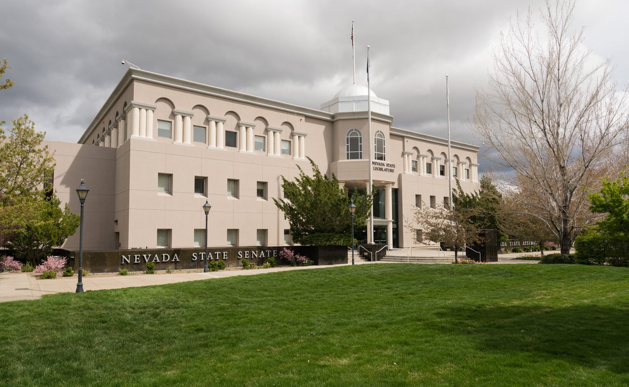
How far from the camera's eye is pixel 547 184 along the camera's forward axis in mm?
24891

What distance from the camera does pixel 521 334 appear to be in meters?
8.99

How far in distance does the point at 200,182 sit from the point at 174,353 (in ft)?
81.3

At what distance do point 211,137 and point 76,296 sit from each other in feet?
68.9

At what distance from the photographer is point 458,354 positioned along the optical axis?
25.3ft

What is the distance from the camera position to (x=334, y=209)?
29.1 metres

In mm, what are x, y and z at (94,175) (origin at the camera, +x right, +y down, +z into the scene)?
(-15838, -1327, 31531)

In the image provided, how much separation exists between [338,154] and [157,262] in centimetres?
2069

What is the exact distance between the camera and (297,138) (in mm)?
37812

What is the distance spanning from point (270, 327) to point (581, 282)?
13.3m

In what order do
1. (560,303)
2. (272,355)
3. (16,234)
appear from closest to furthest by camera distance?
(272,355), (560,303), (16,234)

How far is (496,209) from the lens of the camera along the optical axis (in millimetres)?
34719

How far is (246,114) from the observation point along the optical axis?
3497cm

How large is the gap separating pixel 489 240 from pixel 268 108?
19900 mm

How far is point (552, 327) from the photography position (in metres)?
9.55

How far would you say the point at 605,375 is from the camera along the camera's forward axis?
6.50 meters

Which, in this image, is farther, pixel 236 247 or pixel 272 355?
pixel 236 247

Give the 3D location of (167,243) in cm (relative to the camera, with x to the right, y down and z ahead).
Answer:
(-1024, 348, 3036)

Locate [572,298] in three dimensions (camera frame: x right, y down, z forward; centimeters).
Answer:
(788, 321, 1336)

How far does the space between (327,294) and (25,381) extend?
932cm

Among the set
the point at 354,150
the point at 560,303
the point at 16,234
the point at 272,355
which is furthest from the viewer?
the point at 354,150

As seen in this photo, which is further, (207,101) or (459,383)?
(207,101)

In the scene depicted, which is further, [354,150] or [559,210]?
[354,150]
